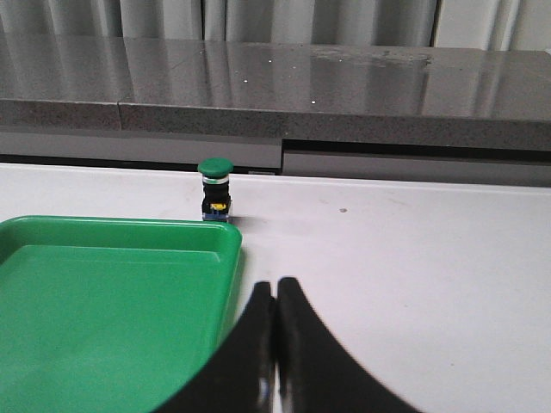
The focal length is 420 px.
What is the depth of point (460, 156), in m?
0.596
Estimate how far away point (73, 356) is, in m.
0.322
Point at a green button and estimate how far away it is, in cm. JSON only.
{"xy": [215, 168], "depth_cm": 44.4}
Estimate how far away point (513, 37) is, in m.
1.055
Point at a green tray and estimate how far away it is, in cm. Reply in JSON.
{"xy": [117, 309], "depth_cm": 36.8}
